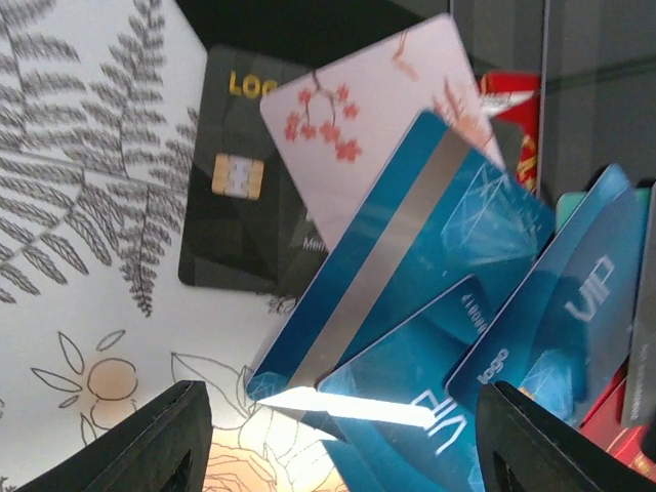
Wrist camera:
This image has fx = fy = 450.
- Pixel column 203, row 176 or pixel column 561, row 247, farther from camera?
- Pixel column 561, row 247 is further away.
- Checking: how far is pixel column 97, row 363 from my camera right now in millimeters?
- Its depth is about 100 mm.
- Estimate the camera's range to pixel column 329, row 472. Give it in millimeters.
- Maybe 122 mm.
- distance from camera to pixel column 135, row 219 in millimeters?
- Close to 98 mm.
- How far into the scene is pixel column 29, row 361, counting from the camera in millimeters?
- Approximately 96 mm.
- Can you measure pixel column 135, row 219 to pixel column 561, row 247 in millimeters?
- Around 116 mm, point to point.
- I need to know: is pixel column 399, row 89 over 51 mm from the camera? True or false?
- true
